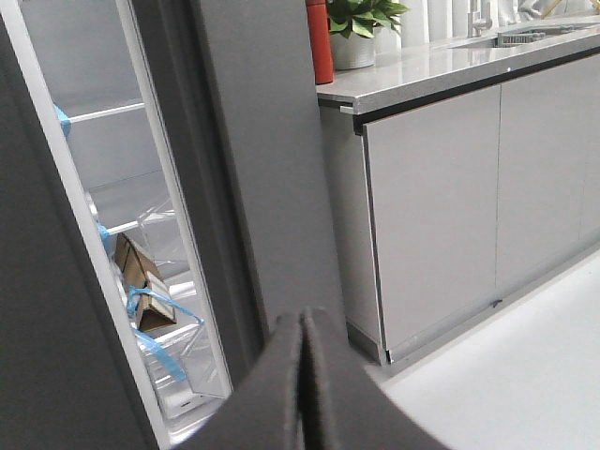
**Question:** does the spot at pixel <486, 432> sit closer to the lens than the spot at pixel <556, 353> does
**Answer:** Yes.

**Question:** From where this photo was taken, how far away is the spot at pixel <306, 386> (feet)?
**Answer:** 0.3 feet.

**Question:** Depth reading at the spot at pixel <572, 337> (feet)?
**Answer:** 4.6 feet.

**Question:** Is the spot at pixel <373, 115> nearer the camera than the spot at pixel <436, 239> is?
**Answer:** Yes.

